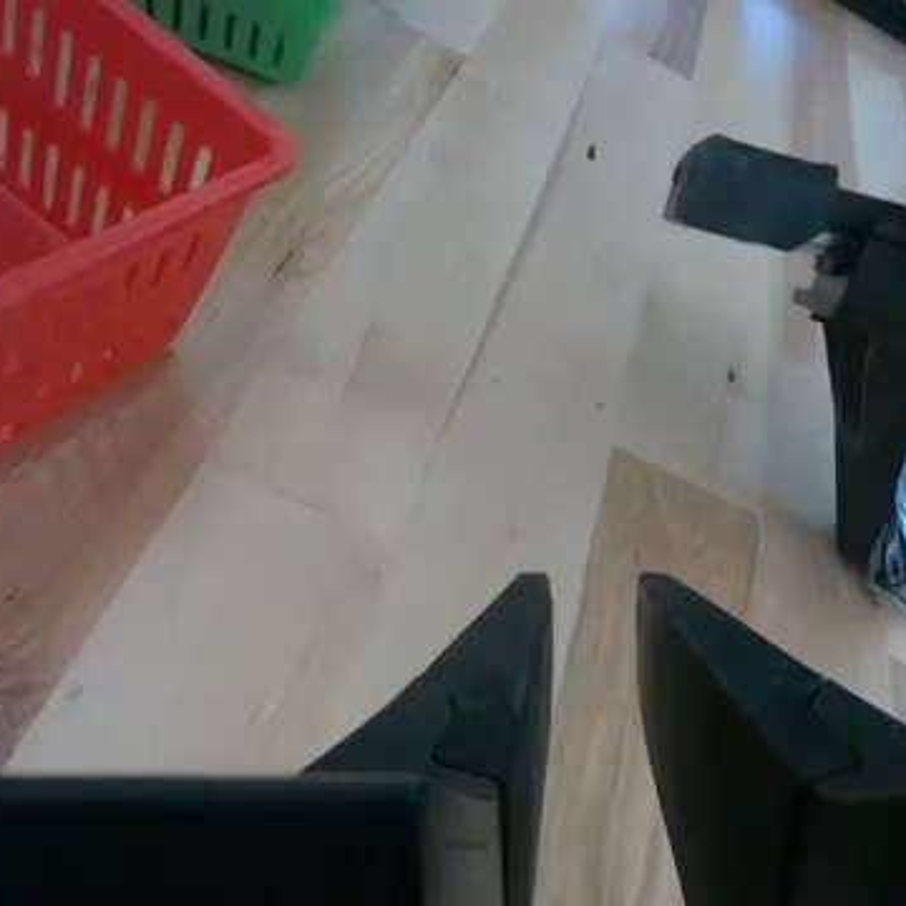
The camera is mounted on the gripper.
Would you say the red basket @ <49, 154> is left or right of the gripper? Answer: Left
Would you say the green basket @ <260, 46> is left or right of the gripper? Answer: Left
Tool frame: the red basket @ <49, 154>'s up/down offset from the tool axis? Answer: Up: 58 mm
